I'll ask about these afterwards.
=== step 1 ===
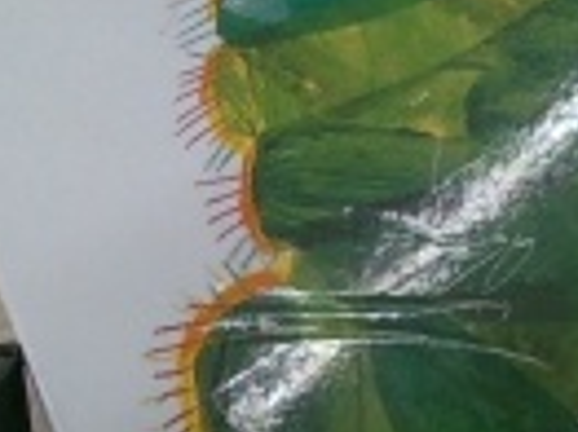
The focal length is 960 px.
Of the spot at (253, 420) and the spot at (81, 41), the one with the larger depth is the spot at (81, 41).
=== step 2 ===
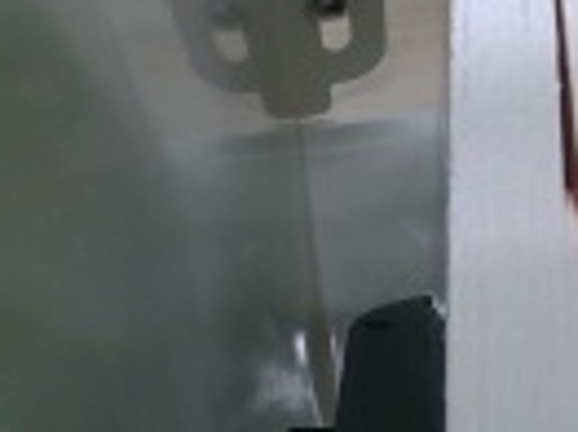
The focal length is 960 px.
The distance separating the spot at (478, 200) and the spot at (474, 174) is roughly 0.003 m.
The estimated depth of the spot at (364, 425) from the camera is 0.087 m.
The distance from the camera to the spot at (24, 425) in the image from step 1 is 0.084 m.
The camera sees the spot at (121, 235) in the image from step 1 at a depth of 0.087 m.
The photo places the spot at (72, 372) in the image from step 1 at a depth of 0.083 m.
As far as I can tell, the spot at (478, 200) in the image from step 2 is 0.085 m from the camera.
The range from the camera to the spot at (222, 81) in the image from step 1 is 0.090 m.
